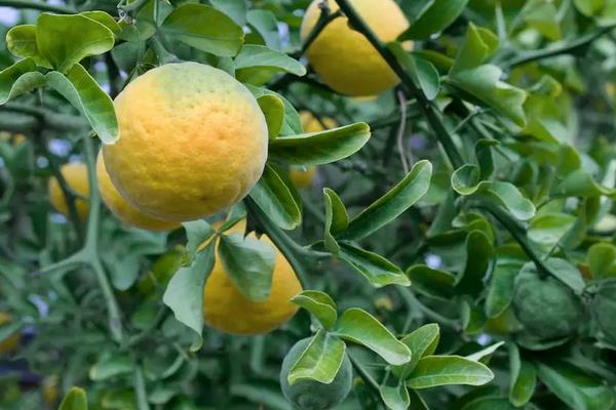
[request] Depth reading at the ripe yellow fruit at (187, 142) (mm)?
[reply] 417 millimetres.
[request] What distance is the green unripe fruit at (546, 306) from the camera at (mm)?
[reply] 516 millimetres.
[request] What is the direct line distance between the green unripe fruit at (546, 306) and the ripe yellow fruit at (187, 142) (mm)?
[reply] 160 millimetres.
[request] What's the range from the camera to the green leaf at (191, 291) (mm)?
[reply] 468 millimetres.
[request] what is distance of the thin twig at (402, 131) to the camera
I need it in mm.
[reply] 576 millimetres.
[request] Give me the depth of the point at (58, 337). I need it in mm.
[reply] 629 millimetres.
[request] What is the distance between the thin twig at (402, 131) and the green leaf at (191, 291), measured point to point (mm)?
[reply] 140 millimetres.
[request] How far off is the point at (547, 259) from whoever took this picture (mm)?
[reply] 532 millimetres.
